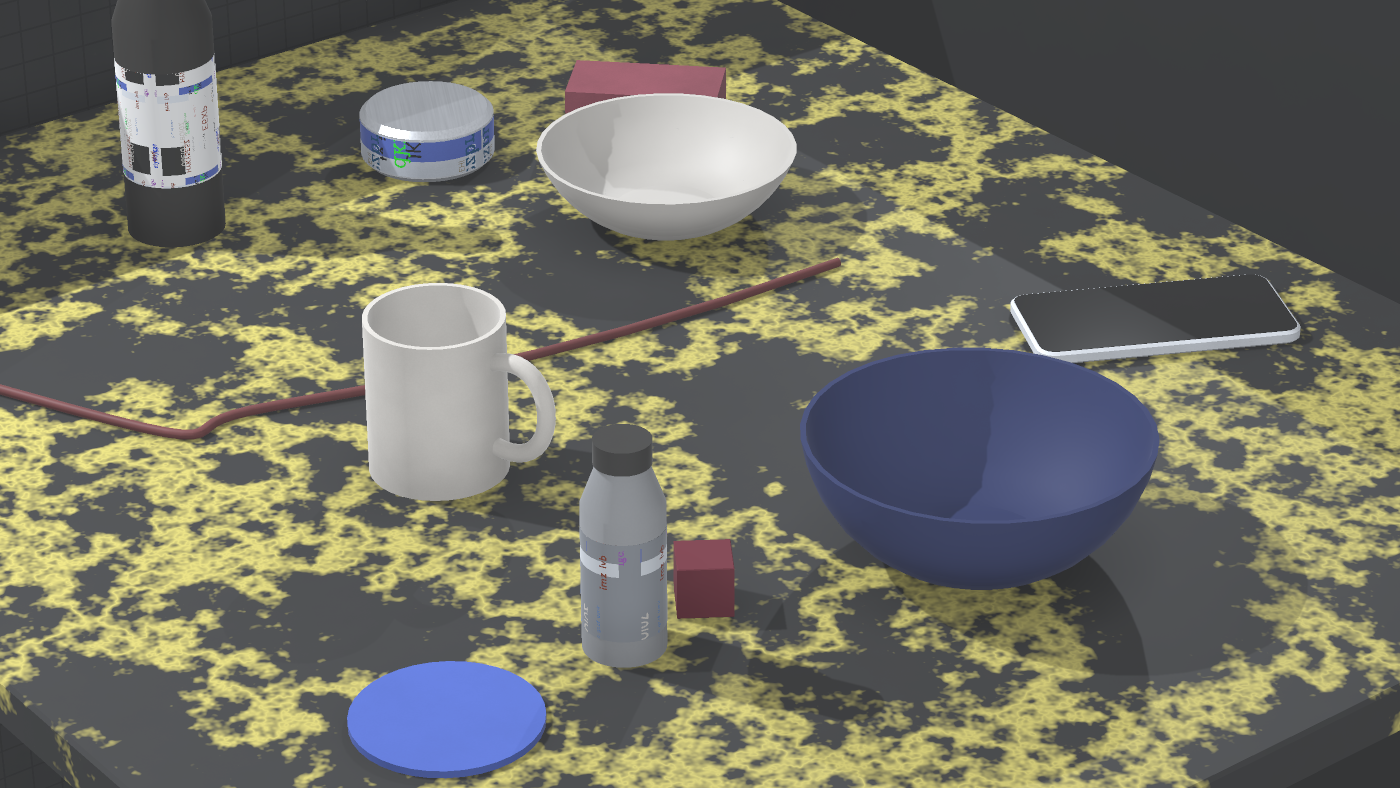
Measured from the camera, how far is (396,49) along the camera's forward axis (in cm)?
261.5

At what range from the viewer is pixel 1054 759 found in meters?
1.869

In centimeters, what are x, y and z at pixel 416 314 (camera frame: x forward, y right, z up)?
(211.3, -15.5, 4.3)

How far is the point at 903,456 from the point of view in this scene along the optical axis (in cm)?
208.2

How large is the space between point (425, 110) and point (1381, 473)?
2.223 ft

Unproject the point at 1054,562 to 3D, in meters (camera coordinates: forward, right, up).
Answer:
(1.962, 0.180, -0.086)

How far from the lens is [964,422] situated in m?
2.093

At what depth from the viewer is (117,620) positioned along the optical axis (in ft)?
6.497

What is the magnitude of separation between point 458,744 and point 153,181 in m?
0.588

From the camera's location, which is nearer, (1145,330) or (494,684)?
(494,684)

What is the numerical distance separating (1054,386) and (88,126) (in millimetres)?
746

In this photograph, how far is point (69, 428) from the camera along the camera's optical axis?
2.156m

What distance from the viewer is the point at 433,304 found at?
211.2 centimetres

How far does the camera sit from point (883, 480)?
207.1cm

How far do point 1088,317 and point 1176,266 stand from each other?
102mm

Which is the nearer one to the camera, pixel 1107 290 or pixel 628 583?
pixel 628 583

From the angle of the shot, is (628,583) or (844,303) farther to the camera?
(844,303)
